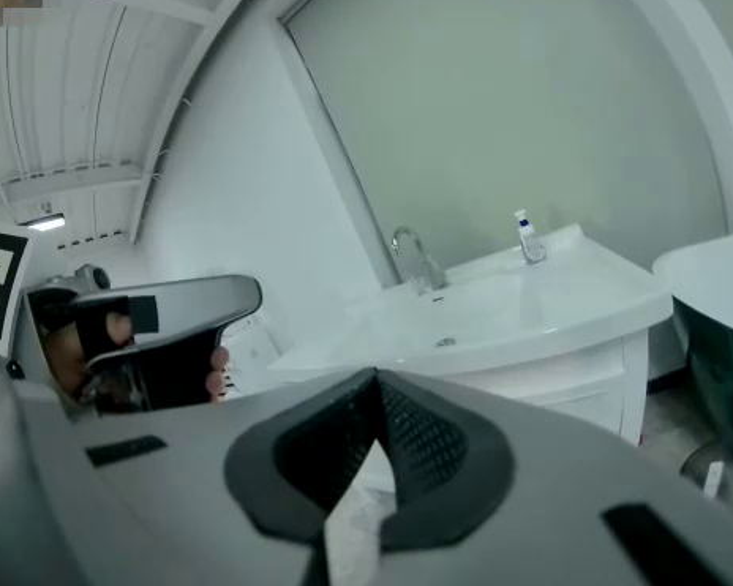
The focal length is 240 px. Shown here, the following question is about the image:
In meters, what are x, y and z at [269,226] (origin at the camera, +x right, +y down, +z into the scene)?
(-0.512, -0.335, 1.174)

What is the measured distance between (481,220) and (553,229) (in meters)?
0.27

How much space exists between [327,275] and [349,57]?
103.6 cm

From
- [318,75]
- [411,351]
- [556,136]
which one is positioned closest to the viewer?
[411,351]

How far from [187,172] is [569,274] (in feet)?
7.48

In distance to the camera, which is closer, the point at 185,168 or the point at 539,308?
the point at 539,308

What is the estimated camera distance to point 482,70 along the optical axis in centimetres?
57.8

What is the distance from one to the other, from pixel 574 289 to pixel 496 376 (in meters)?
0.22

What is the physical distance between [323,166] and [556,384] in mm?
1024

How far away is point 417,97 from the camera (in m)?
0.73

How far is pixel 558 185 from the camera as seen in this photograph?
622mm

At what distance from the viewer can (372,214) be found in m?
1.02

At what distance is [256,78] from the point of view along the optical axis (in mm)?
876

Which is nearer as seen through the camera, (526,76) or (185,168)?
(526,76)

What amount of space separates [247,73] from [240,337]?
4.968 feet

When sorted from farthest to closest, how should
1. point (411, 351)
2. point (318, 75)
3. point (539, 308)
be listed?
point (318, 75), point (411, 351), point (539, 308)

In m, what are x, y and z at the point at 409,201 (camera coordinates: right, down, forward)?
(0.177, -0.376, 0.918)

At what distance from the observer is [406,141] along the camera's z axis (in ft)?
2.71

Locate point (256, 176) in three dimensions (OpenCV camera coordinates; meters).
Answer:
(-0.583, -0.589, 1.095)

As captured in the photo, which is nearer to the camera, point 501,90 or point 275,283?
point 501,90

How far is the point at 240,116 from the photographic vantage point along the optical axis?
3.317 feet

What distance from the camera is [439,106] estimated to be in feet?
2.33

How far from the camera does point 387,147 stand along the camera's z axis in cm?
87.4
